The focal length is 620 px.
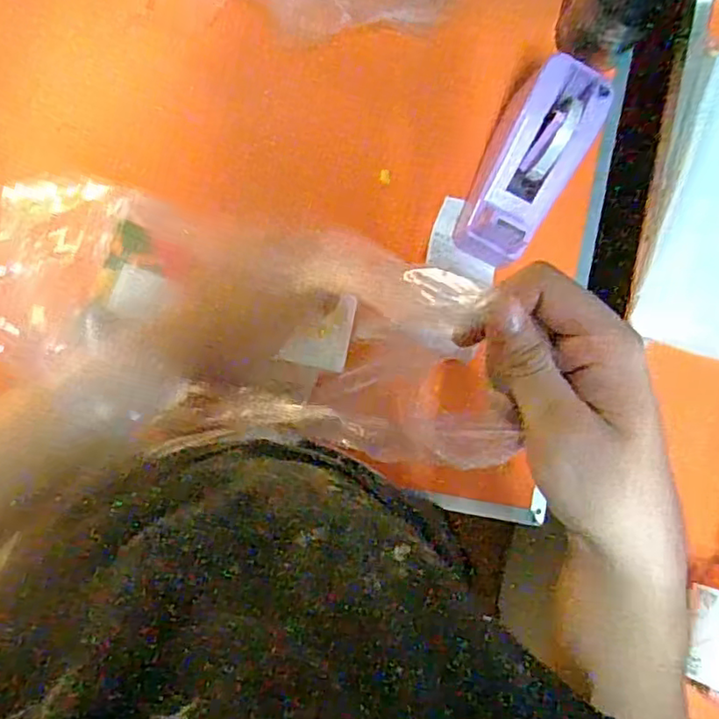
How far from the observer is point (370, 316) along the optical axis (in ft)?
1.78

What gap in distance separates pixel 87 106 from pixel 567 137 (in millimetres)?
475

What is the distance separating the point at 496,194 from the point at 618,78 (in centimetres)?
20.2

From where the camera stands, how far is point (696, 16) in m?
0.62

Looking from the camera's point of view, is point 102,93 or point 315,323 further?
point 102,93

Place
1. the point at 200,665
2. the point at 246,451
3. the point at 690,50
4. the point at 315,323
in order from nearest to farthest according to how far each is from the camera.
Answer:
the point at 200,665 → the point at 246,451 → the point at 315,323 → the point at 690,50

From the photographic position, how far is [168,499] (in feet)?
1.13

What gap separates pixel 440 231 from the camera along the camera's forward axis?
2.177 feet

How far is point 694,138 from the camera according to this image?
0.58m

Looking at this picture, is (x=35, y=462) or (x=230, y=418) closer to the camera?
(x=35, y=462)

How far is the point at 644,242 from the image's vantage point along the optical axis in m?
0.60

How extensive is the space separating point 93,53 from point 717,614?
2.682 ft

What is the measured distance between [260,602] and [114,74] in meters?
0.54

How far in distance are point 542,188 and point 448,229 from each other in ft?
0.33

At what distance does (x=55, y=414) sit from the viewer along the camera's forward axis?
1.217 feet

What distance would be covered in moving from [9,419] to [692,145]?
23.83 inches

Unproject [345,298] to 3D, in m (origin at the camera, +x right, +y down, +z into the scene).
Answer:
(-0.012, -0.053, 0.545)

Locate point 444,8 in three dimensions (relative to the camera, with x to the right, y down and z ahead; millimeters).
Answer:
(88, -364, 645)

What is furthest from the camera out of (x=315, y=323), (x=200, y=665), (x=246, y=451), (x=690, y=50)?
(x=690, y=50)

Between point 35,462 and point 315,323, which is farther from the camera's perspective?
point 315,323

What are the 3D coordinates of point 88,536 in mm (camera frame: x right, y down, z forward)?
(-143, 93, 328)

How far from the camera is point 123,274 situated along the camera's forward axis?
50.8 centimetres

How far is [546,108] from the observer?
0.59 m
